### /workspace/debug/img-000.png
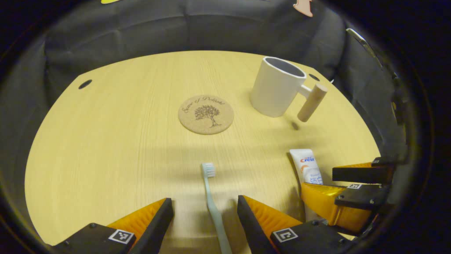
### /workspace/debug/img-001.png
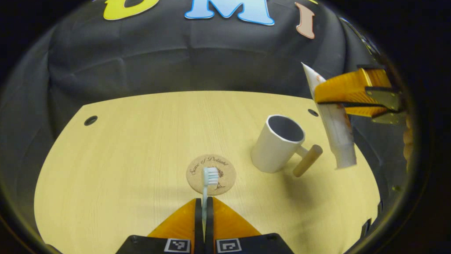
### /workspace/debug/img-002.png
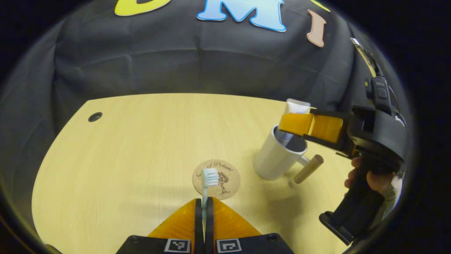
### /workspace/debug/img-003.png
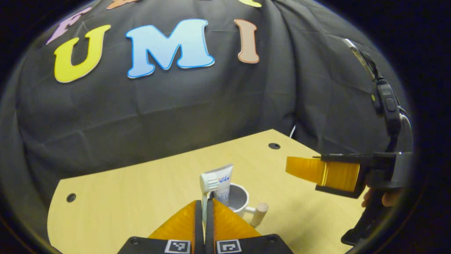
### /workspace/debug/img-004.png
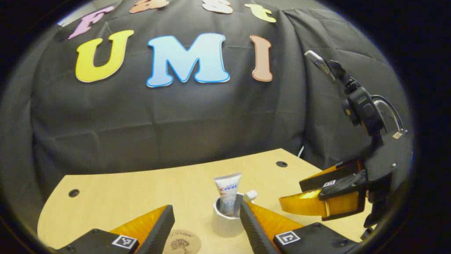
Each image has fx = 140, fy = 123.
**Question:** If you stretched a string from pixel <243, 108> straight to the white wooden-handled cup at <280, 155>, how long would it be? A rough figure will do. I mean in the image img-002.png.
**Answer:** Around 13 inches.

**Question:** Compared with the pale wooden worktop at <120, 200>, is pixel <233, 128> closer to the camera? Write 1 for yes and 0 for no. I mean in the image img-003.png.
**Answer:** 0

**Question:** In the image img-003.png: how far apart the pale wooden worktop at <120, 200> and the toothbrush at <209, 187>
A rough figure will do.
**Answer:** Around 17 inches.

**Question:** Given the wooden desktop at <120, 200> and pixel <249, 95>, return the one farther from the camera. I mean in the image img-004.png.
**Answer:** Pixel <249, 95>.

